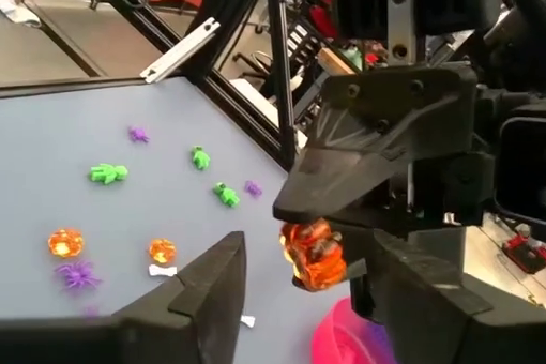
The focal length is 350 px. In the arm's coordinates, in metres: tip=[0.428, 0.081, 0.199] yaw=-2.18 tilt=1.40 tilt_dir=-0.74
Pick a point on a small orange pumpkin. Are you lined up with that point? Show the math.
Small orange pumpkin: at (311, 255)
Going straight down, the gripper lands at: (302, 251)
Error right in the image ≈ -0.004 m
Error up in the image ≈ -0.010 m
Image right, in the arm's axes = (cos(yaw), sin(yaw)) = (cos(-2.18), sin(-2.18)) = (-0.572, -0.820)
Image up, in the arm's axes = (-sin(yaw), cos(yaw)) = (0.820, -0.572)
Move = error right × image right + error up × image up = -0.004 × (-0.572, -0.820) + (-0.010) × (0.820, -0.572) = (-0.006, 0.009) m
Goal = tip + move = (0.428, 0.081) + (-0.006, 0.009) = (0.422, 0.090) m
Length of the move = √((-0.006)² + 0.009²) = 0.011 m
Lined up (within 0.02 m)? 0.011 < 0.02, so yes
